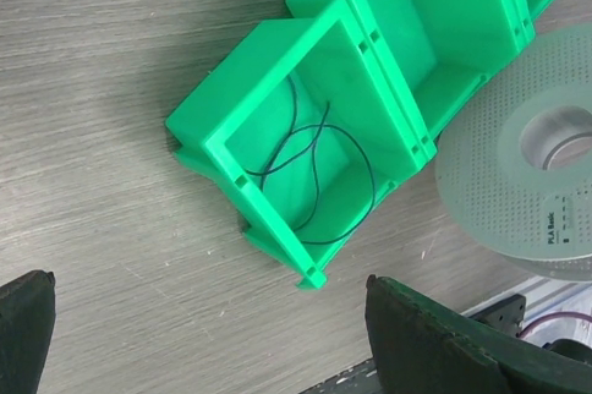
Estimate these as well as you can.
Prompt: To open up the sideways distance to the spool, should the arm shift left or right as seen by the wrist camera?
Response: left

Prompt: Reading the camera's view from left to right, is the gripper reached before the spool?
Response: yes

